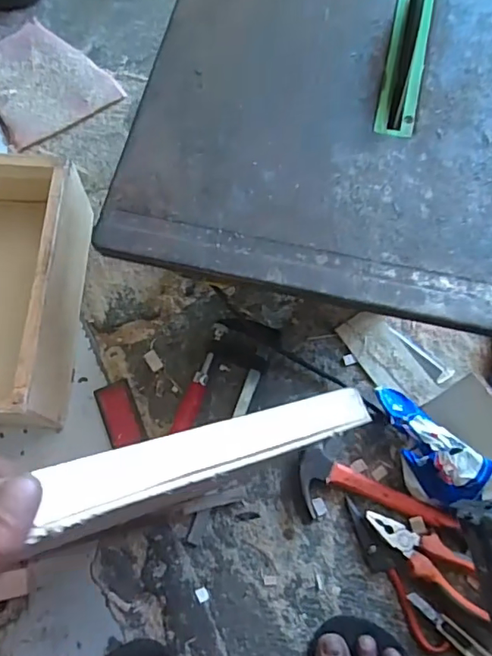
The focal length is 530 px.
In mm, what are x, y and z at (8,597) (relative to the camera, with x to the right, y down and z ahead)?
(-240, 272, 522)

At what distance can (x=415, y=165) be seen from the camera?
0.43 m

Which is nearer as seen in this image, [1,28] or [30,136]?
[30,136]

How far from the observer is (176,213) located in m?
0.42

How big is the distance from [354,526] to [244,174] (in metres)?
0.39

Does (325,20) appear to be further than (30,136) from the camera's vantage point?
No

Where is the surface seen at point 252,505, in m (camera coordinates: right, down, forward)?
(0.006, 0.195, 0.580)

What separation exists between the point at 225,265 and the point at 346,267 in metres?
0.09

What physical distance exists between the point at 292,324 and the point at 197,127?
0.902 ft

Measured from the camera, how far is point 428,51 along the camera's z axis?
468 millimetres

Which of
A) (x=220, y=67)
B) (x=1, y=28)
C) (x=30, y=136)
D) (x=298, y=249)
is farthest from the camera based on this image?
(x=1, y=28)

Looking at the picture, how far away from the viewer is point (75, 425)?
600 millimetres

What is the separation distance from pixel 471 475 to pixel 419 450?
53mm

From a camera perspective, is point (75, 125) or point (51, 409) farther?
point (75, 125)

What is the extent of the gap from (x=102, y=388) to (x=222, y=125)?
0.32m

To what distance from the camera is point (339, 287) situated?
1.318ft

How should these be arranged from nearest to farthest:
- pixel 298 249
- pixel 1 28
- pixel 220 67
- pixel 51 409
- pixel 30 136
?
pixel 298 249 → pixel 220 67 → pixel 51 409 → pixel 30 136 → pixel 1 28

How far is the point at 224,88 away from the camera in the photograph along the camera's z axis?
1.512ft

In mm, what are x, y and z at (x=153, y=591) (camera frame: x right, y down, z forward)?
(-98, 279, 555)

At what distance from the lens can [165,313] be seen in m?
0.65

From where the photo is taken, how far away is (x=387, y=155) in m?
0.44

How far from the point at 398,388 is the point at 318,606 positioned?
0.25 metres

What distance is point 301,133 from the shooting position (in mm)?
446
